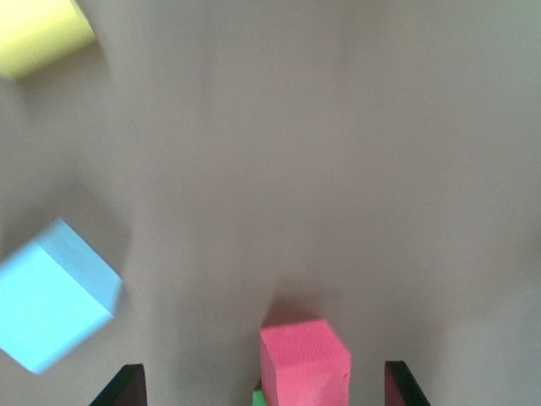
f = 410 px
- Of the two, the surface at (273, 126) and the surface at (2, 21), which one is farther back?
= surface at (273, 126)
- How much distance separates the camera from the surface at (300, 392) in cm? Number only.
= 29.5
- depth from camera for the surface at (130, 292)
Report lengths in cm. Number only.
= 31.3
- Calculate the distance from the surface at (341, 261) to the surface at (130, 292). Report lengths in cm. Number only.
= 17.3
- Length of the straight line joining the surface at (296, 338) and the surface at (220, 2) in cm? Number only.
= 25.7
